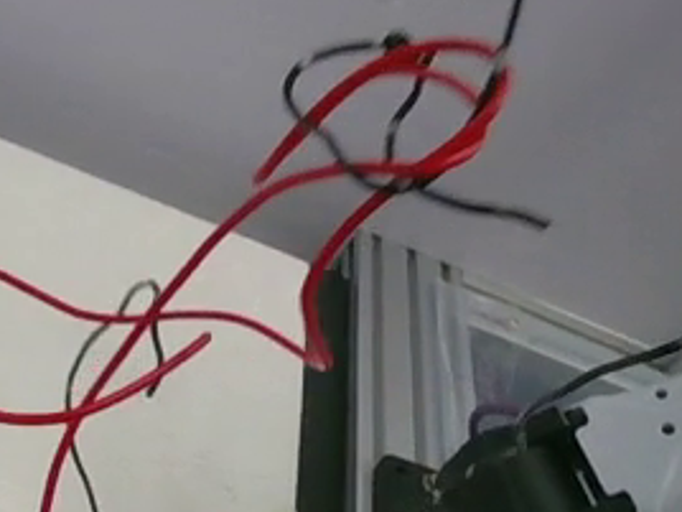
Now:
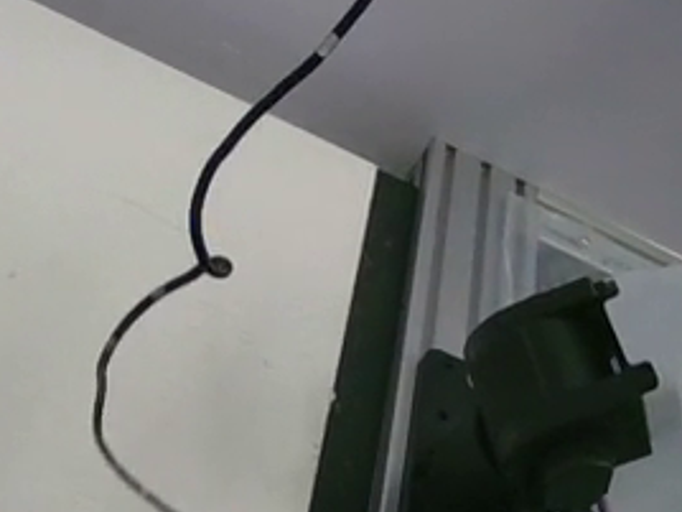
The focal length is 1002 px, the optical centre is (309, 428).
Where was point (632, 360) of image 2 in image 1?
[609, 490]
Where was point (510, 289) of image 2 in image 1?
[450, 381]
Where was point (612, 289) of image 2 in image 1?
[581, 417]
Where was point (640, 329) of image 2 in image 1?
[613, 458]
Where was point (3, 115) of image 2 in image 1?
out of view
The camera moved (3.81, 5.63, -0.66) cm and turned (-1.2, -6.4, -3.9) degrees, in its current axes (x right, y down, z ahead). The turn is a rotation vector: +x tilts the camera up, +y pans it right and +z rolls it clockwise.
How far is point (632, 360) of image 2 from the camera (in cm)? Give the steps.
Match in image 1: (609, 490)
Lens distortion: small
Without the rotation = (609, 490) rotated by (1.2, 6.4, 3.9) degrees = (731, 496)
Disparity in y = 496 − 360 = 136 px
Pixels from centre = 496 − 428 = 68 px
Depth = (focal length × move down − pixels from centre × move ahead) ÷ disparity = (1002 × 5.63 − 68 × (-0.66)) ÷ 136 = (5641.26 − (-44.88)) ÷ 136 = 5686.14 ÷ 136 = 41.8 cm
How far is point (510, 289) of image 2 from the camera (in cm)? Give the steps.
Match in image 1: (450, 381)
Lens distortion: small
Without the rotation = (450, 381) rotated by (1.2, 6.4, 3.9) degrees = (570, 372)
Disparity in y = 372 − 289 = 83 px
Pixels from centre = 372 − 428 = -56 px
Depth = (focal length × move down − pixels from centre × move ahead) ÷ disparity = (1002 × 5.63 − (-56) × (-0.66)) ÷ 83 = (5641.26 − 36.96) ÷ 83 = 5604.3 ÷ 83 = 67.5 cm
